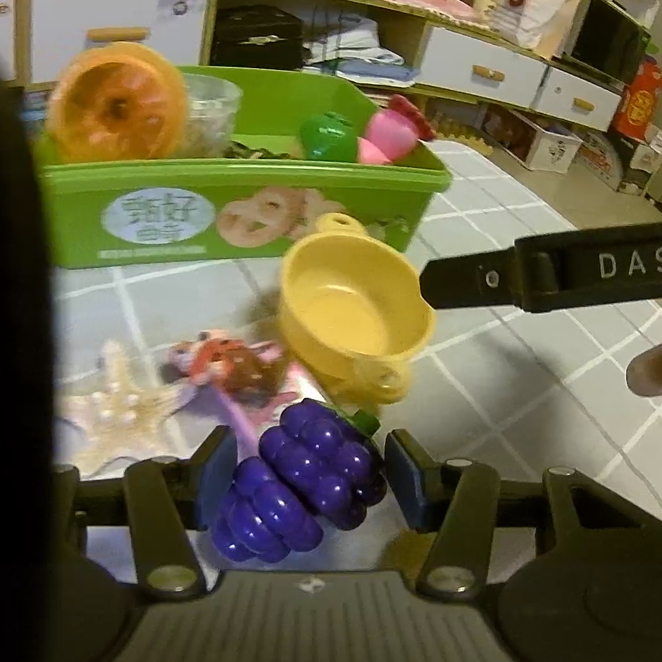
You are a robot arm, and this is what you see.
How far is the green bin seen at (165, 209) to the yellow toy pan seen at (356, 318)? Around 11.8 cm.
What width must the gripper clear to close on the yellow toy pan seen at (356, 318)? It measures about 7.9 cm.
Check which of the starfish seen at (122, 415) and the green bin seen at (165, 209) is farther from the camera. The green bin is farther.
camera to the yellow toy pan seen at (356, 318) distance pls The depth is 25.5 cm.
